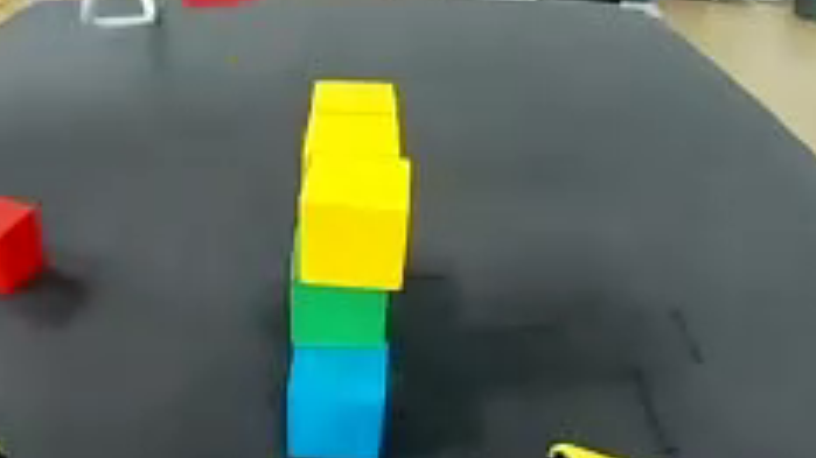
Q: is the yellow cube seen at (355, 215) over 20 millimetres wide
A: Yes.
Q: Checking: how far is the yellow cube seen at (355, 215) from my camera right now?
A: Roughly 20.4 centimetres.
